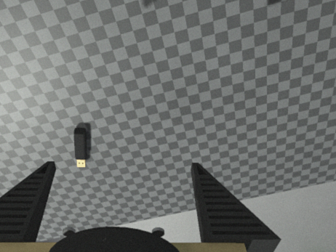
camera distance: the plug at pixel (80, 146) less than the spot at pixel (23, 56)? (Y/N) N.
Depth of the spot at pixel (104, 6) from the viewer? Somewhere near 0.21 meters.
Which one is closer to the lens, the spot at pixel (87, 220) or the spot at pixel (67, 127), in this image? It looks like the spot at pixel (67, 127) is nearer.
Estimate depth: the spot at pixel (187, 112). 0.27 meters from the camera.
Tell me how far into the scene the spot at pixel (236, 101) sits, measured from the camera. 0.27 meters, roughly.
